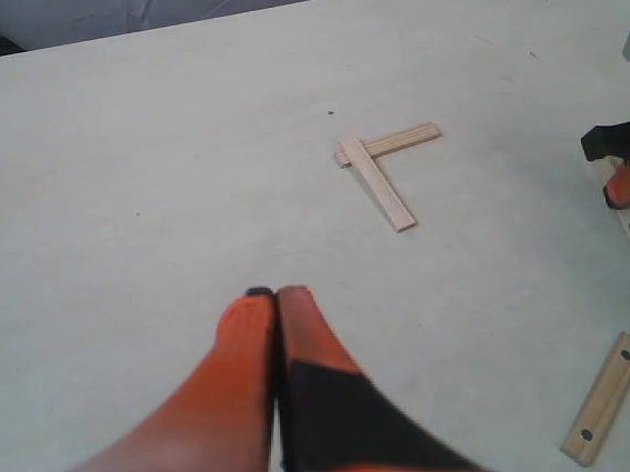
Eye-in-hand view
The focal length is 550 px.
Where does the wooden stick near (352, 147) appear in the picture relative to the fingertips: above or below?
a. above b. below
a
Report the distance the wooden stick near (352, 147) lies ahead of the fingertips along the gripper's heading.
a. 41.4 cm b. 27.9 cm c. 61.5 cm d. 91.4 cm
a
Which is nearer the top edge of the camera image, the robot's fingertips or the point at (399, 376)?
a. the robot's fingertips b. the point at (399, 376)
a
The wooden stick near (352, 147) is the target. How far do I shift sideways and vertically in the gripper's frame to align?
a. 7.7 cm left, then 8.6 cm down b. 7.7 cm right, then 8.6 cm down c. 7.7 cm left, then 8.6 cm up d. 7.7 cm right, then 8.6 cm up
b
